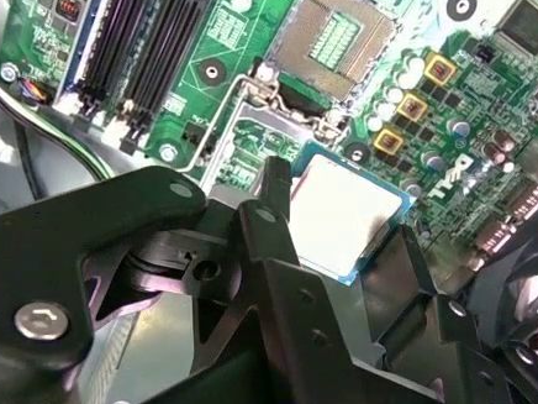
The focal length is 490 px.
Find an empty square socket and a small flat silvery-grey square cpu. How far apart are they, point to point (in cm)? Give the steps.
Empty square socket: at (335, 33), depth: about 20.0 cm
Small flat silvery-grey square cpu: at (348, 206), depth: about 14.9 cm
Offset across the image: about 7.5 cm
Depth offset = 20.0 - 14.9 = 5.1 cm
Distance = sqrt(offset across the image^2 + depth offset^2) = sqrt(7.5^2 + 5.1^2) = 9.1 cm
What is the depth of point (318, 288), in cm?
9.1
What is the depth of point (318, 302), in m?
0.088
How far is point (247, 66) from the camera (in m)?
0.208
